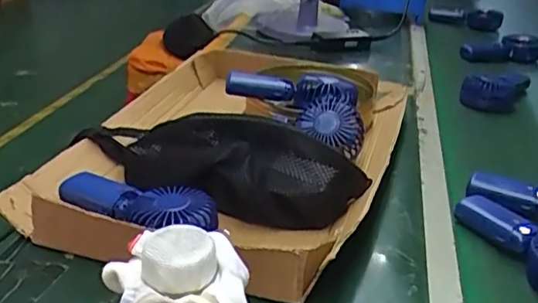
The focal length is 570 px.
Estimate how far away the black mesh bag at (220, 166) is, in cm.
64.5
